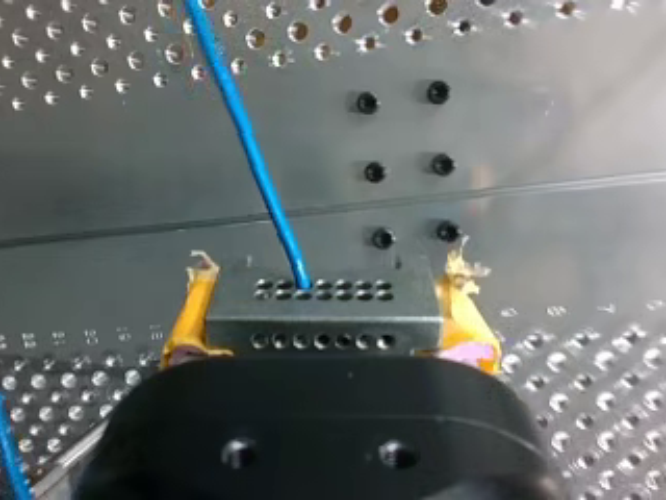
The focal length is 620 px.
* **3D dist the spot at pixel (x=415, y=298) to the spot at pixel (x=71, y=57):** 257 millimeters
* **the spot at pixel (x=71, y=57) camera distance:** 303 millimeters
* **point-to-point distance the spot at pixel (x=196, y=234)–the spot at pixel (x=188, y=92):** 68 millimeters
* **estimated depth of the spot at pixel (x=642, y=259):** 269 millimeters
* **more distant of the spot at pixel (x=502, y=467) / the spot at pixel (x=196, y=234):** the spot at pixel (x=196, y=234)
